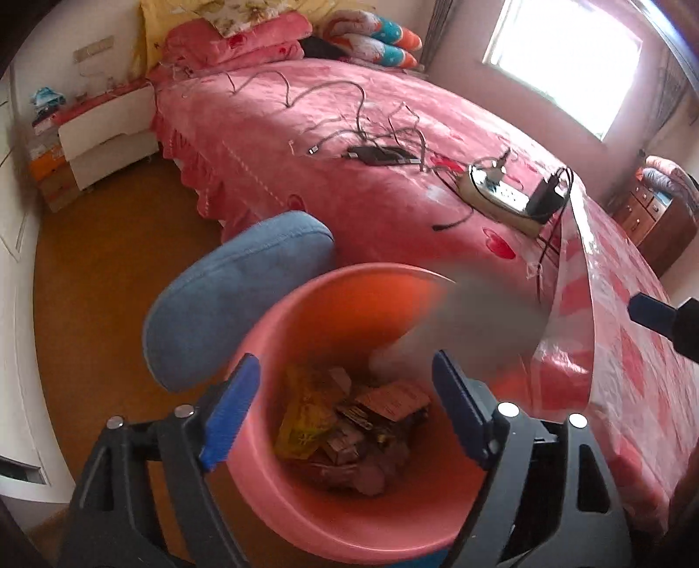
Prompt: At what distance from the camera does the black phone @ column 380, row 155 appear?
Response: About 40.7 cm.

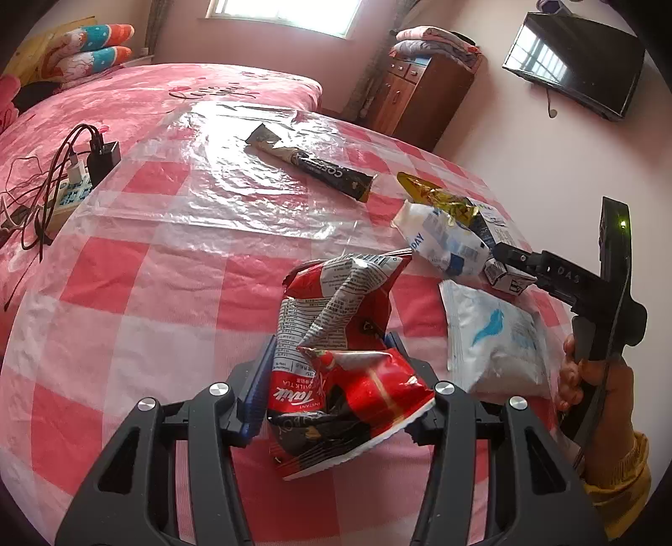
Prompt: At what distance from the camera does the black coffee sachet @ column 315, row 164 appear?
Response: About 23.9 cm.

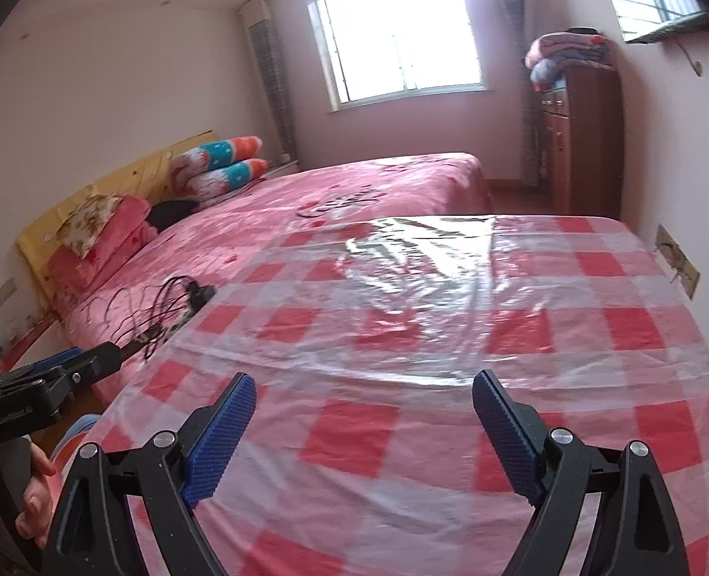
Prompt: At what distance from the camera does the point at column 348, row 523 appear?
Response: About 13.2 cm.

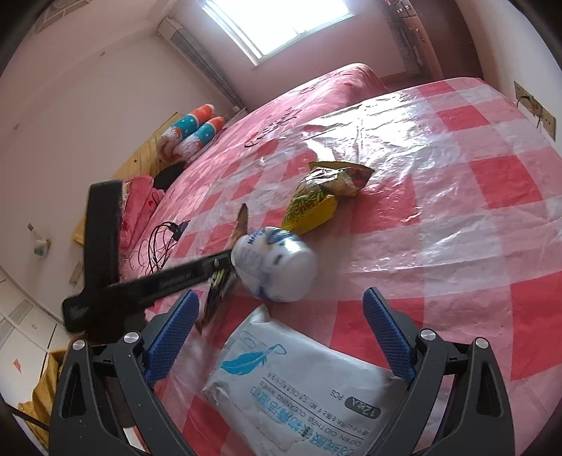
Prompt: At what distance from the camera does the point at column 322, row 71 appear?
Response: About 196.6 cm.

